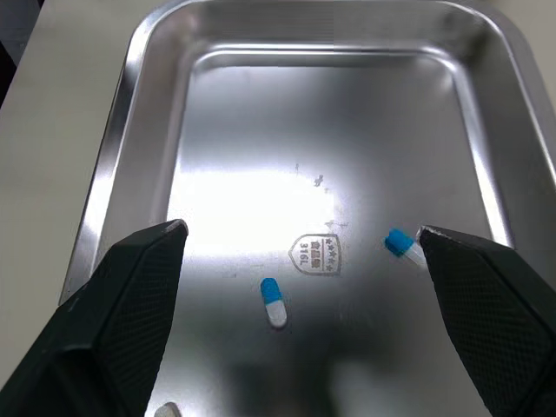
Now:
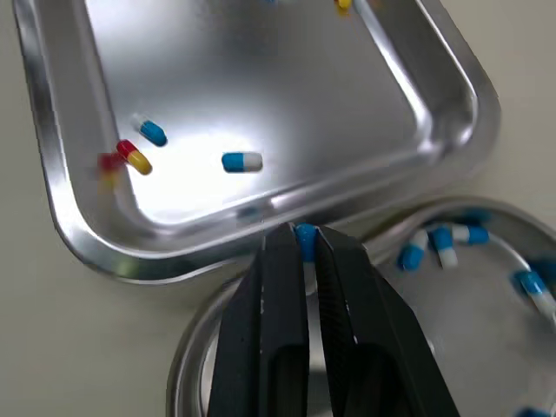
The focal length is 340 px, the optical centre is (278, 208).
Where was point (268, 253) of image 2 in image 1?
on the gripper
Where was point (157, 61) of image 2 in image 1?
[217, 306]
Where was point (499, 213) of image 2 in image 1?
out of view
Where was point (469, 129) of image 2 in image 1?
out of view
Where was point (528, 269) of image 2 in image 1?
out of view
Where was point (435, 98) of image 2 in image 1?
out of view
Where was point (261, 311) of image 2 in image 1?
on the gripper
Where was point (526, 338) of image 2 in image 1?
out of view
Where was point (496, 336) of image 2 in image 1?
out of view
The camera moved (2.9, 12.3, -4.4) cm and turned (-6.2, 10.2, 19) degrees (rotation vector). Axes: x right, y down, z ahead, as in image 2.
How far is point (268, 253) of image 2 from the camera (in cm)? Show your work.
In image 1: it moves with the camera, so can't triangulate
Depth by eye: about 7.8 cm
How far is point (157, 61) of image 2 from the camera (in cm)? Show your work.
In image 1: (217, 306)
Lens distortion: small
With the camera's turn undone = (217, 306) rotated by (6.2, -10.2, -19) degrees = (186, 295)
Disparity in y = 295 - 61 = 234 px
Pixels from centre = 295 - 208 = 87 px
Depth = (focal length * move down - pixels from centre * move ahead) / disparity = (340 * 12.3 - 87 * (-4.4)) / 234 = (4182 - (-382.8)) / 234 = 4564.8 / 234 = 19.5 cm
